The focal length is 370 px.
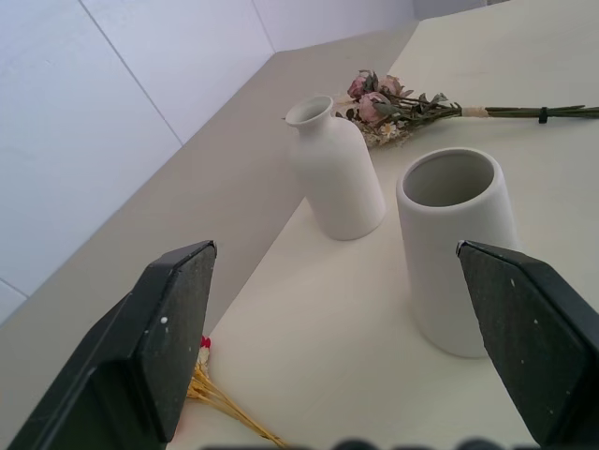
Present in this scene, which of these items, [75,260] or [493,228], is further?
[75,260]

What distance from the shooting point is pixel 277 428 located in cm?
27.9

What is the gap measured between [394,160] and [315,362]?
0.874 ft

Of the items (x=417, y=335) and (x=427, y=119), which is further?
(x=427, y=119)

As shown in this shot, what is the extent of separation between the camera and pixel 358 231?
0.377 meters

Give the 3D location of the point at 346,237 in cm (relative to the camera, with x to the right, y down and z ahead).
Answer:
(5.0, 1.0, 38.4)

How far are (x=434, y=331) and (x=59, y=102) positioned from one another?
2.100 ft

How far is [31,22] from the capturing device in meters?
0.542

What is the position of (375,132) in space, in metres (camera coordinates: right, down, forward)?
(0.096, -0.118, 0.453)

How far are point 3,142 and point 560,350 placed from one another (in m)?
0.683

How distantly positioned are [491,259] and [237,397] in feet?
0.930

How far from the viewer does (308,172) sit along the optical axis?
1.106 feet

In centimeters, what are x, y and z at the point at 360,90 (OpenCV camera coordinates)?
(7.9, -17.4, 46.2)

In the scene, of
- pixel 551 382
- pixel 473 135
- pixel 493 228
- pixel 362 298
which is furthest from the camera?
pixel 473 135

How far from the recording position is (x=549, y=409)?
0.067 meters

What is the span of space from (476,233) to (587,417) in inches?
5.57

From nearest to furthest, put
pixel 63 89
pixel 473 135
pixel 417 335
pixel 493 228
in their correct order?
pixel 493 228 → pixel 417 335 → pixel 473 135 → pixel 63 89

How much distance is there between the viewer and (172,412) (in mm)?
71

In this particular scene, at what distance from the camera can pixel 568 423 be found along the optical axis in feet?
0.207

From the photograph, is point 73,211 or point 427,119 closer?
point 427,119

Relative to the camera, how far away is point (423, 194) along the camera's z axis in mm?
230

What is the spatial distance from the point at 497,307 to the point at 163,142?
2.443 feet

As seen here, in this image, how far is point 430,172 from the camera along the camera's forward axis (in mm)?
225
